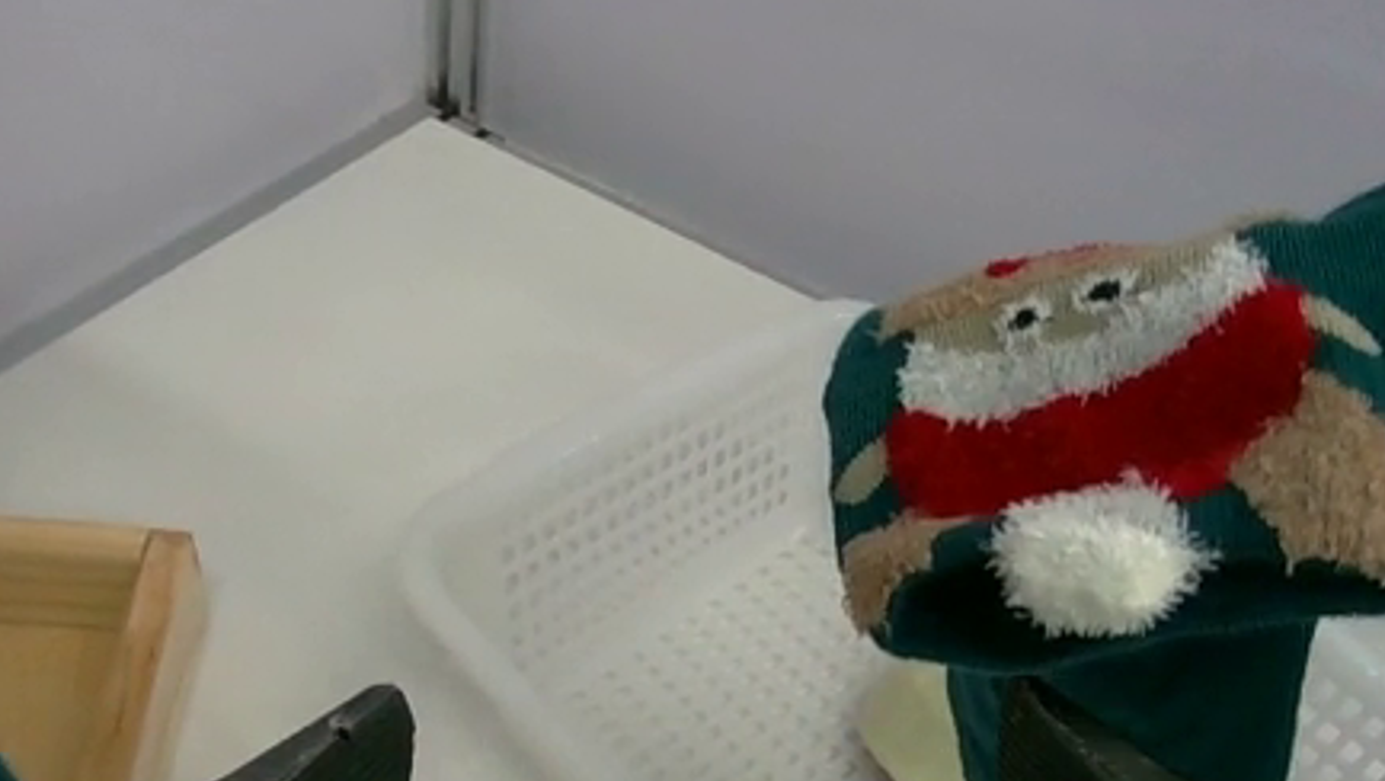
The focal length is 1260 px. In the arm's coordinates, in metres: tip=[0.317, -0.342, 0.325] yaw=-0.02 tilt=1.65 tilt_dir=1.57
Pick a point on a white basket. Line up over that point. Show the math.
White basket: pixel (593, 577)
Where the gripper would land: below the picture
Error right in the picture ≈ -0.010 m
Error up in the picture ≈ 0.259 m
Picture right, in the arm's axes = (cos(yaw), sin(yaw)) = (cos(-0.02), sin(-0.02)) = (1.000, -0.020)
Picture up, in the arm's axes = (-sin(yaw), cos(yaw)) = (0.020, 1.000)
Move = error right × picture right + error up × picture up = -0.010 × (1.000, -0.020) + 0.259 × (0.020, 1.000) = (-0.005, 0.259) m
New position = tip + move = (0.317, -0.342) + (-0.005, 0.259) = (0.312, -0.083) m
Distance to move = √((-0.005)² + 0.259²) = 0.259 m
Lined up already (within 0.02 m)? 0.259 ≥ 0.02, so no
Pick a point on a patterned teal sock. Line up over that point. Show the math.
Patterned teal sock: pixel (1169, 465)
Where the gripper would land: below the picture
Error right in the picture ≈ 0.049 m
Error up in the picture ≈ 0.012 m
Picture right, in the arm's axes = (cos(yaw), sin(yaw)) = (cos(-0.02), sin(-0.02)) = (1.000, -0.020)
Picture up, in the arm's axes = (-sin(yaw), cos(yaw)) = (0.020, 1.000)
Move = error right × picture right + error up × picture up = 0.049 × (1.000, -0.020) + 0.012 × (0.020, 1.000) = (0.049, 0.011) m
New position = tip + move = (0.317, -0.342) + (0.049, 0.011) = (0.366, -0.331) m
Distance to move = √(0.049² + 0.011²) = 0.050 m
Lined up already (within 0.02 m)? 0.050 ≥ 0.02, so no
